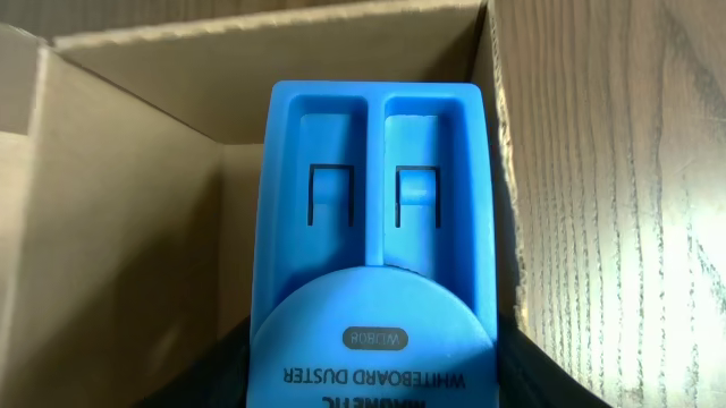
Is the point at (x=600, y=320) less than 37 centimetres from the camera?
Yes

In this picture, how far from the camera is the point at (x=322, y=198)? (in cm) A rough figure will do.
It's roughly 9 centimetres from the lens.

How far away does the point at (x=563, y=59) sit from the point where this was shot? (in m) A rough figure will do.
Approximately 0.19 metres.

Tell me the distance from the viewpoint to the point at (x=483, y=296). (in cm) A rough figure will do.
Looks like 7 centimetres.

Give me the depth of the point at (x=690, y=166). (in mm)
Around 169 millimetres.

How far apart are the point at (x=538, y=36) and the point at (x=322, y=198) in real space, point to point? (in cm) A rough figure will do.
About 17 centimetres.

